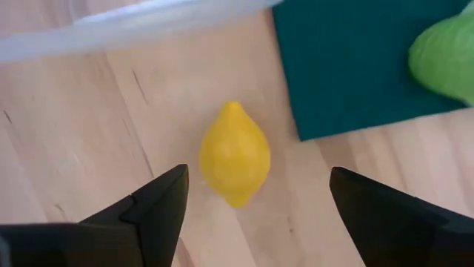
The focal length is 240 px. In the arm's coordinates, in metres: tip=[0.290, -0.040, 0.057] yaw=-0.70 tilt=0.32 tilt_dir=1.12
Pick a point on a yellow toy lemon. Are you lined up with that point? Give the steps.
Yellow toy lemon: pixel (234, 153)
Spot straight below the gripper: (257, 164)
Gap right in the image ≈ -0.012 m
Gap up in the image ≈ 0.007 m
Image right, in the arm's axes = (cos(yaw), sin(yaw)) = (cos(-0.70), sin(-0.70)) = (0.765, -0.644)
Image up, in the arm's axes = (-sin(yaw), cos(yaw)) = (0.644, 0.765)
Move = gap right × image right + gap up × image up = -0.012 × (0.765, -0.644) + 0.007 × (0.644, 0.765) = (-0.005, 0.013) m
Target = tip + move = (0.290, -0.040) + (-0.005, 0.013) = (0.285, -0.027) m
Distance to move = √((-0.005)² + 0.013²) = 0.014 m
Lined up (within 0.02 m)? 0.014 < 0.02, so yes
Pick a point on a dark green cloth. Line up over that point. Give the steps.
Dark green cloth: pixel (346, 38)
Spot straight below the gripper: (257, 164)
Gap right in the image ≈ 0.059 m
Gap up in the image ≈ 0.079 m
Image right, in the arm's axes = (cos(yaw), sin(yaw)) = (cos(-0.70), sin(-0.70)) = (0.765, -0.644)
Image up, in the arm's axes = (-sin(yaw), cos(yaw)) = (0.644, 0.765)
Move = gap right × image right + gap up × image up = 0.059 × (0.765, -0.644) + 0.079 × (0.644, 0.765) = (0.096, 0.022) m
Target = tip + move = (0.290, -0.040) + (0.096, 0.022) = (0.386, -0.018) m
Distance to move = √(0.096² + 0.022²) = 0.098 m
Lined up to begin with (within 0.02 m)? 0.098 ≥ 0.02, so no
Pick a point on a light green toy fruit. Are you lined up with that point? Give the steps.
Light green toy fruit: pixel (441, 49)
Spot straight below the gripper: (257, 164)
Gap right in the image ≈ 0.106 m
Gap up in the image ≈ 0.066 m
Image right, in the arm's axes = (cos(yaw), sin(yaw)) = (cos(-0.70), sin(-0.70)) = (0.765, -0.644)
Image up, in the arm's axes = (-sin(yaw), cos(yaw)) = (0.644, 0.765)
Move = gap right × image right + gap up × image up = 0.106 × (0.765, -0.644) + 0.066 × (0.644, 0.765) = (0.124, -0.018) m
Target = tip + move = (0.290, -0.040) + (0.124, -0.018) = (0.414, -0.058) m
Distance to move = √(0.124² + (-0.018)²) = 0.125 m
Lined up (within 0.02 m)? 0.125 ≥ 0.02, so no
